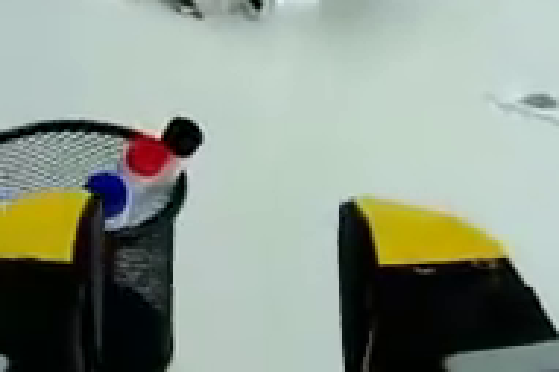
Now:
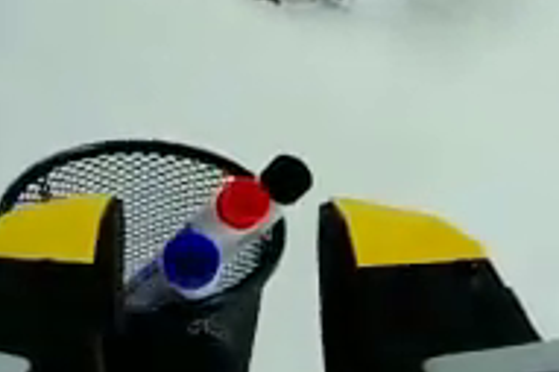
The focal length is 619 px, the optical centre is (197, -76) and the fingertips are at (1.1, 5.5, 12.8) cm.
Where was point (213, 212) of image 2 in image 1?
[125, 165]
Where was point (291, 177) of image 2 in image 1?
[185, 137]
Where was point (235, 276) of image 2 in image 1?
[142, 216]
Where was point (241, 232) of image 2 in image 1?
[148, 180]
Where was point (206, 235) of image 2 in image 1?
[119, 181]
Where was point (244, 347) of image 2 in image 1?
[164, 290]
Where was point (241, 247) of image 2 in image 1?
[145, 187]
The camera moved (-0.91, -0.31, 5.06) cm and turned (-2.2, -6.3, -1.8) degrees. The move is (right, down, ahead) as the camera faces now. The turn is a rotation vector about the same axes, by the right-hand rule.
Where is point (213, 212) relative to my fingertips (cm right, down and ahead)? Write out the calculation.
Same point in image 1: (125, 165)
Lens distortion: significant, but it mostly cancels in the depth
Without the rotation = (125, 165) rotated by (2.2, 6.3, 1.8) degrees = (187, 135)
Disparity in y = 135 - 212 = -77 px
Pixels from centre = 135 - (-76) = 211 px
Depth = (focal length * move down - pixels from centre * move ahead) / disparity = (619 * (-0.31) - 211 * 5.06) / (-77) = (-191.89 - 1067.66) / (-77) = -1259.55 / (-77) = 16.4 cm
Right of the camera ~ 0.5 cm
Down from the camera ~ 8.3 cm
From the fingertips = (right, down, depth) - fingertips = (0.5, 8.3, 16.4) - (1.1, 5.5, 12.8) = (-0.6, 2.8, 3.6) cm
Between the fingers? no
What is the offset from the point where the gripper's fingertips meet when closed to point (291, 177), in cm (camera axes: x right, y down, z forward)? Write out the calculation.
Same point in image 1: (185, 137)
Lens distortion: too large to triangulate
Depth by eye ~ 16.0 cm
Right of the camera ~ 2.6 cm
Down from the camera ~ 7.0 cm
From the fingertips = (right, down, depth) - fingertips = (2.6, 7.0, 16.0) - (1.1, 5.5, 12.8) = (1.5, 1.5, 3.2) cm
Between the fingers? no
